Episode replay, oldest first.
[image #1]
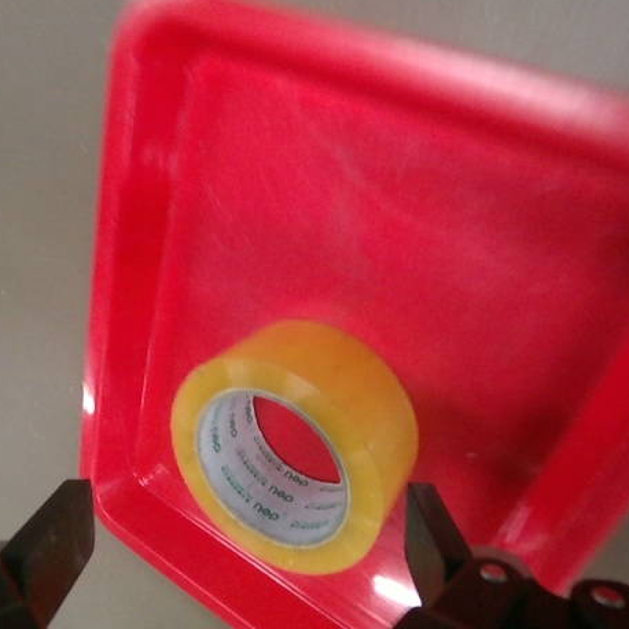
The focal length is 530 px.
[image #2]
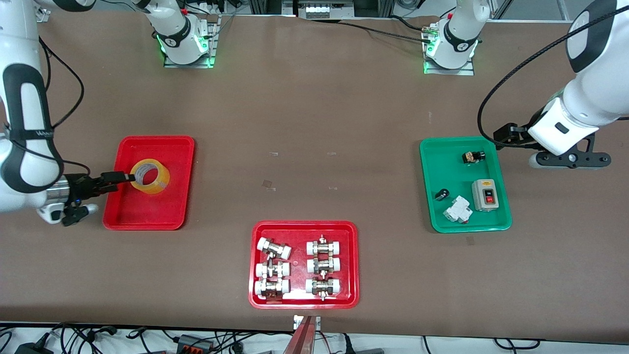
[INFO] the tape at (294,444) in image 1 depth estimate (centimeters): 29.5
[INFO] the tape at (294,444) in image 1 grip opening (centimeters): 10.1
